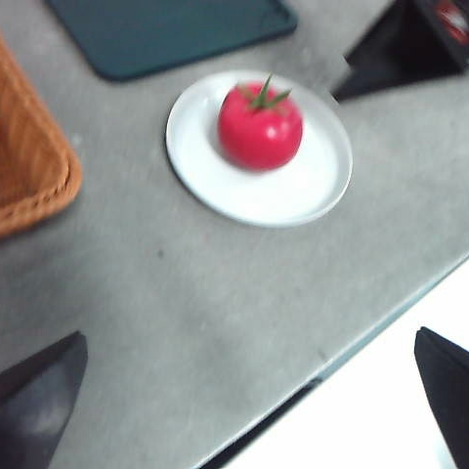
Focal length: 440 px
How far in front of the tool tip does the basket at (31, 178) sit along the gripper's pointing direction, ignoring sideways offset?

24 centimetres

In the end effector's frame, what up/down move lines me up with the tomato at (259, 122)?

Up: 3 centimetres

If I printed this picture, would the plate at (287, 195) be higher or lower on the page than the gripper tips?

Higher

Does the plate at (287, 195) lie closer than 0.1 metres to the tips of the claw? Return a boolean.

False

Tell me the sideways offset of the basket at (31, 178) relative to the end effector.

Left: 18 centimetres

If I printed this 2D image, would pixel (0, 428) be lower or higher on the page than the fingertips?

Lower

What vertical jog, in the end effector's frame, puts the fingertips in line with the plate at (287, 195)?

Down: 4 centimetres

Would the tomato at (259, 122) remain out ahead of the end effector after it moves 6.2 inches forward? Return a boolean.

True

